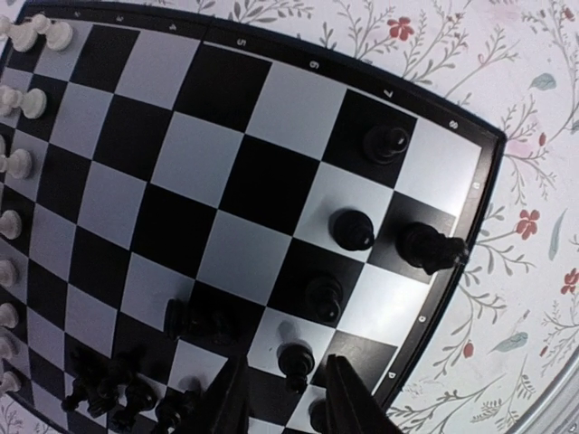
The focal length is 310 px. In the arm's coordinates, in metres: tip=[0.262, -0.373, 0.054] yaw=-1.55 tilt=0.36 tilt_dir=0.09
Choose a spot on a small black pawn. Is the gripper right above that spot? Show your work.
Small black pawn: at (296, 362)
Going straight down, the gripper lands at: (290, 328)
Error right in the image: about 0.003 m
Error up in the image: about -0.013 m
Image right, in the arm's axes = (cos(yaw), sin(yaw)) = (cos(-1.55), sin(-1.55)) = (0.021, -1.000)
Image up, in the arm's axes = (-sin(yaw), cos(yaw)) = (1.000, 0.021)
Move = error right * image right + error up * image up = 0.003 * (0.021, -1.000) + (-0.013) * (1.000, 0.021) = (-0.013, -0.003) m
Goal = tip + move = (0.262, -0.373) + (-0.013, -0.003) = (0.249, -0.376) m
Distance to move = sqrt((-0.013)^2 + (-0.003)^2) = 0.013 m
Lined up (within 0.02 m)? 0.013 < 0.02, so yes
